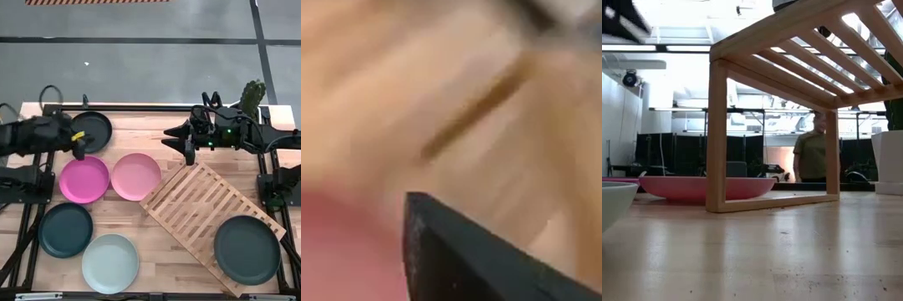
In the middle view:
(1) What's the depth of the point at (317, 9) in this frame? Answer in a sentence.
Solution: In camera coordinates, the point at (317, 9) has a depth of 55.6 cm.
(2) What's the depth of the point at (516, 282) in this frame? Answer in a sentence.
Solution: In camera coordinates, the point at (516, 282) has a depth of 7.5 cm.
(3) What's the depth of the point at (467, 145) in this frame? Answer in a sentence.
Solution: In camera coordinates, the point at (467, 145) has a depth of 58.8 cm.
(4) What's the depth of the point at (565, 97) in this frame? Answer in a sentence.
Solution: In camera coordinates, the point at (565, 97) has a depth of 39.9 cm.
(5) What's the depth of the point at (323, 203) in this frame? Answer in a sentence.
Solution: In camera coordinates, the point at (323, 203) has a depth of 44.8 cm.
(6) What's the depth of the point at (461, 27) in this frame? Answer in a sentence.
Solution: In camera coordinates, the point at (461, 27) has a depth of 68.9 cm.
